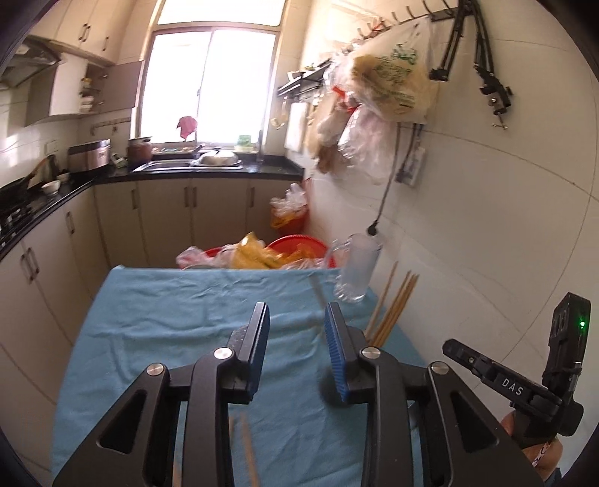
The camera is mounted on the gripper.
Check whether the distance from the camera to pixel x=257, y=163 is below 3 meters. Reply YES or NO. YES
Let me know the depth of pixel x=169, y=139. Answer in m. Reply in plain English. The depth of pixel x=169, y=139 is 1.588 meters.
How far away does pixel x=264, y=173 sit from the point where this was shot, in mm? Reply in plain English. Along the camera's viewing axis, pixel x=264, y=173 is 1375 millimeters out.
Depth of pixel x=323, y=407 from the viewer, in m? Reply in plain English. Along the camera's viewing axis, pixel x=323, y=407 is 0.303 meters out.
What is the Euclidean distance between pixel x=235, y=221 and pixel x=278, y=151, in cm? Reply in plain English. The distance of pixel x=235, y=221 from pixel x=278, y=151 is about 75.3 centimeters.
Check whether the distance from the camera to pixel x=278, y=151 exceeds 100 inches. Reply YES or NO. NO
